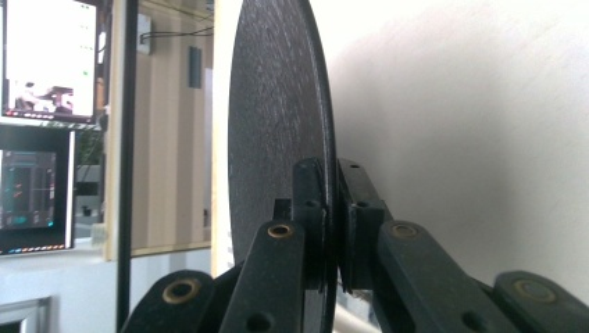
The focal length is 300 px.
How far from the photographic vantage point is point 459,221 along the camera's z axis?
16.7cm

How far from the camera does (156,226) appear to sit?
4.469 feet

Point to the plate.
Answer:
(278, 139)

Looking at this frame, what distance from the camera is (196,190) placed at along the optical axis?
1.480m

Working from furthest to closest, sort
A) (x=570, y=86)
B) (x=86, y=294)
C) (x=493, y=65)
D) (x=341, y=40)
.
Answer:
(x=86, y=294) → (x=341, y=40) → (x=493, y=65) → (x=570, y=86)

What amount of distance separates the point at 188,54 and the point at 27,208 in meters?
1.047

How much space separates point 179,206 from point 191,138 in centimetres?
33.7

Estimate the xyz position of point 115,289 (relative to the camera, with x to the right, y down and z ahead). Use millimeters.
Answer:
(-605, 415, 1011)

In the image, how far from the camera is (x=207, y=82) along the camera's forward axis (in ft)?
5.152

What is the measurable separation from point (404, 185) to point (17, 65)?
1.799 m

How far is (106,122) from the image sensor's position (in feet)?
5.042

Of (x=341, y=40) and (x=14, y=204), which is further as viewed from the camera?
(x=14, y=204)

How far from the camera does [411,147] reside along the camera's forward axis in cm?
19.4

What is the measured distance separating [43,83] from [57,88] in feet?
0.170

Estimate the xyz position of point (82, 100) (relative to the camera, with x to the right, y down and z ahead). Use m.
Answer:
(-1.054, -0.329, 1.483)

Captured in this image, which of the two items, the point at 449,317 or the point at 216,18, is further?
the point at 216,18

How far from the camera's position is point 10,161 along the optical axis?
1.368 m

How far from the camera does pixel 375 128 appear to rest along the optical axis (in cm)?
21.9
